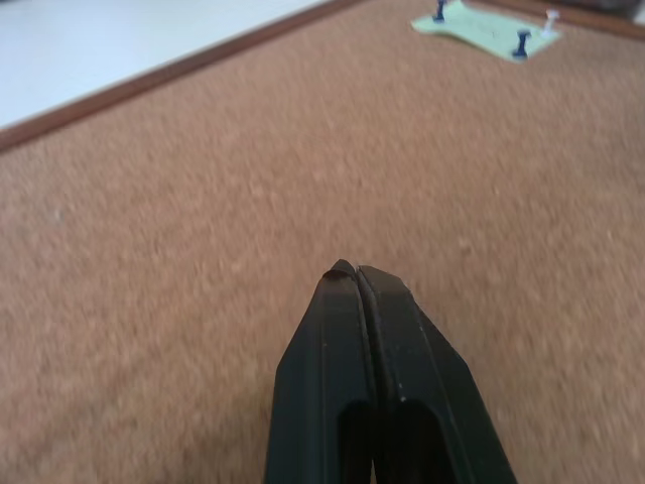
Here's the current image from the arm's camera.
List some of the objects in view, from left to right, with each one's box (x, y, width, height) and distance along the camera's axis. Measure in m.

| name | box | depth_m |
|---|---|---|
| brown cork board | [0, 0, 645, 484] | 0.138 |
| green paper note | [411, 0, 149, 63] | 0.241 |
| blue push pin | [512, 30, 19, 28] | 0.222 |
| white push pin | [541, 9, 18, 28] | 0.251 |

